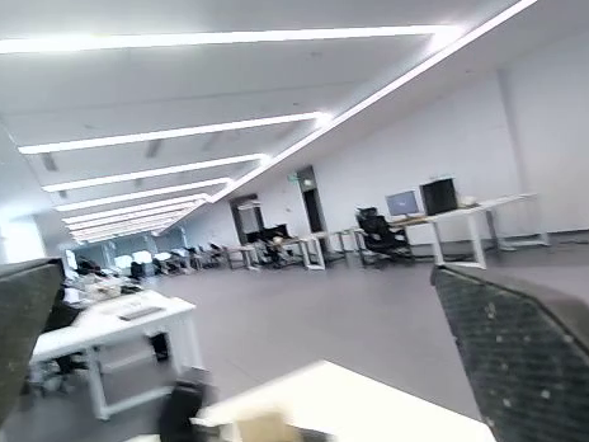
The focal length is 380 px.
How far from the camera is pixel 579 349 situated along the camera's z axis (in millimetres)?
65

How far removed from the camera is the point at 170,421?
0.906 feet

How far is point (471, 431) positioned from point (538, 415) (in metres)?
0.571

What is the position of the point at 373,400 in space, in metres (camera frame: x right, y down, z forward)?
(0.137, 0.312, 0.671)

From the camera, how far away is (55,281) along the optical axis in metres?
0.090

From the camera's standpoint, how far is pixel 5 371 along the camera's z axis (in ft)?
0.239

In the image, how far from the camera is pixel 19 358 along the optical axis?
0.077 m

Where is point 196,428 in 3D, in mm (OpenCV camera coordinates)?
(-74, 157, 277)

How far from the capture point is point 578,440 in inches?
2.55

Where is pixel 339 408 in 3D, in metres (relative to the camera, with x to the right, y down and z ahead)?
(0.078, 0.325, 0.663)

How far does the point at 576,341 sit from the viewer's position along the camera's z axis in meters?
0.065

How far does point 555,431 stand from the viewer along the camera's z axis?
0.069 meters

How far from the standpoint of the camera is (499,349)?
0.262 feet
